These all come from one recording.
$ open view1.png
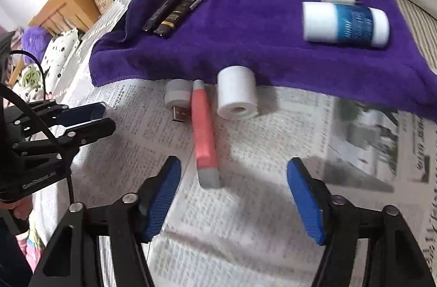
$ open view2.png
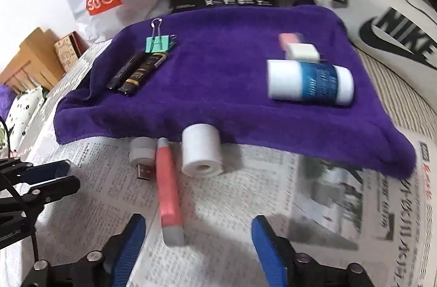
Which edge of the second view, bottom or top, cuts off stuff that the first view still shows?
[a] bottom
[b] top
[a]
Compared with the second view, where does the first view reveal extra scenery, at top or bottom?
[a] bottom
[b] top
[a]
